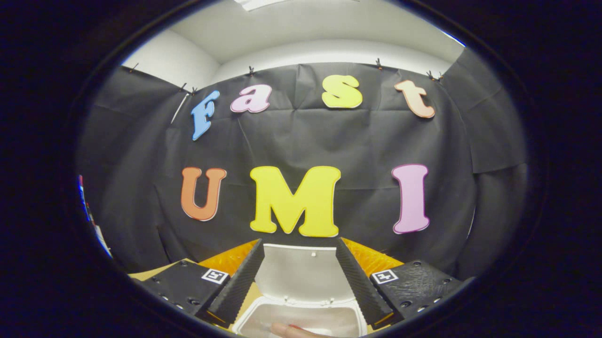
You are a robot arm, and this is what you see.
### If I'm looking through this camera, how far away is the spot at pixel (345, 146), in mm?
Around 556mm.

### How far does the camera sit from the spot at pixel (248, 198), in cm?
The camera is 57.9cm from the spot at pixel (248, 198).

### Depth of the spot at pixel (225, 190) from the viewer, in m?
0.594m.

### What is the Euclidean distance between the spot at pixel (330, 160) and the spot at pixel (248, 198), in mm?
Around 370mm, point to point.

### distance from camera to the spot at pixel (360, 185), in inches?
The camera is 20.3in from the spot at pixel (360, 185).

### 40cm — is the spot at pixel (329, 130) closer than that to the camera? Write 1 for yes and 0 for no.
0

